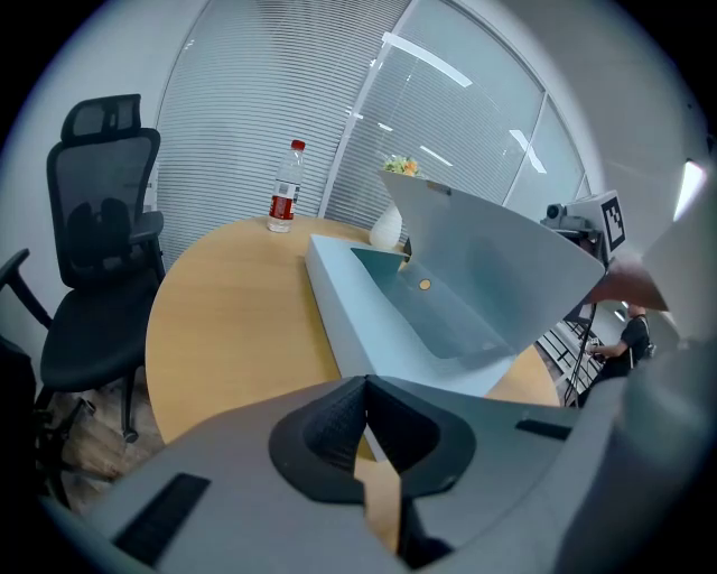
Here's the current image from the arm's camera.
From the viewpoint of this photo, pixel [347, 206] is 33.1 in away.
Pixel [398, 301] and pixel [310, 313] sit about 7.2 in from each other.
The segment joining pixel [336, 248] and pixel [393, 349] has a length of 7.8 in.
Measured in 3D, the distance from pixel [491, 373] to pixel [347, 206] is 35.3 in.
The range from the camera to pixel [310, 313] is 8.5 in.
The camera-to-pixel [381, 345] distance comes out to 5.4 in.
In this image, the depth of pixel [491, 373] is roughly 5.8 in.
